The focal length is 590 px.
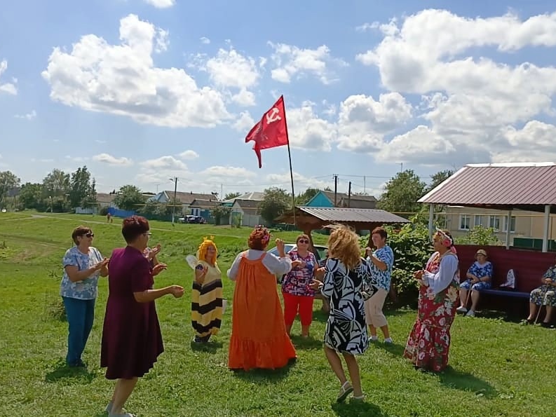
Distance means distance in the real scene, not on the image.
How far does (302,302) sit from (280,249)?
1.90m

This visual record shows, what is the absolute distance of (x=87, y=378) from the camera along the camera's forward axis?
6298 mm

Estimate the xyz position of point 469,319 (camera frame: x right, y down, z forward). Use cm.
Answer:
(351, 205, 1081)

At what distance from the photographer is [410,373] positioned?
6.67 meters

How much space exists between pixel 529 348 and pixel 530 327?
188cm

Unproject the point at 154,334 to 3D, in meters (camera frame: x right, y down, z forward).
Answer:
(-1.04, 1.06, 4.97)

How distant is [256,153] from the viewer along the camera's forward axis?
10064 millimetres

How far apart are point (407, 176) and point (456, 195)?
4065cm

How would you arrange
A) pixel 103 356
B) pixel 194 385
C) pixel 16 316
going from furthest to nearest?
pixel 16 316 → pixel 194 385 → pixel 103 356

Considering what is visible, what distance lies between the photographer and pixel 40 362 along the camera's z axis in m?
6.98

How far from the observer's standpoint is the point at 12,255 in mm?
28241

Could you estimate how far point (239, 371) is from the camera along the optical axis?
662 centimetres

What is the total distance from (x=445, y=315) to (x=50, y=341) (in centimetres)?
533

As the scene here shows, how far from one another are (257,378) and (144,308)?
6.67ft

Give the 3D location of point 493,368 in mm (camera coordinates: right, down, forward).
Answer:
(2633, 1955, 7196)

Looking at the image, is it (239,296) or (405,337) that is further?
(405,337)

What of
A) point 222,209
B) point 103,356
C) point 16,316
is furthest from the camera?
point 222,209

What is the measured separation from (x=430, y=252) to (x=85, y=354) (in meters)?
7.67

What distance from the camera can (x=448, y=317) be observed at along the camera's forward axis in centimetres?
676

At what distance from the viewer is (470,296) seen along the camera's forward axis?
1199 centimetres

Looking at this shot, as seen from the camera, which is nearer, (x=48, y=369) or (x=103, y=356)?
(x=103, y=356)

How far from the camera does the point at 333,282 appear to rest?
5.64 m

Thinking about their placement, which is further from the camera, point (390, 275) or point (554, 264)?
point (554, 264)
